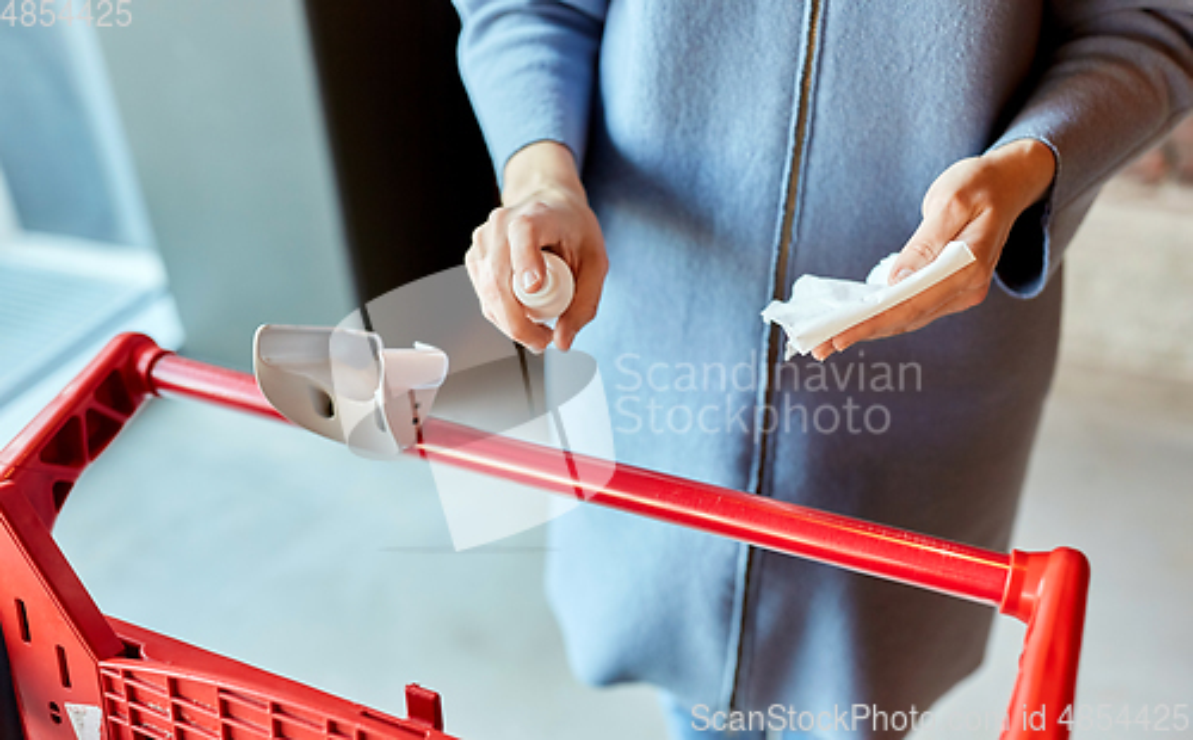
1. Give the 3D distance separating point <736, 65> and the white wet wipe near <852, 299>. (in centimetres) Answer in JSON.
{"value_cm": 18.9}
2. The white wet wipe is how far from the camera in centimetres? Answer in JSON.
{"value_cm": 77.7}
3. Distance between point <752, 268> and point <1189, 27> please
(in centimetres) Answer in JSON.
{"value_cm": 32.6}
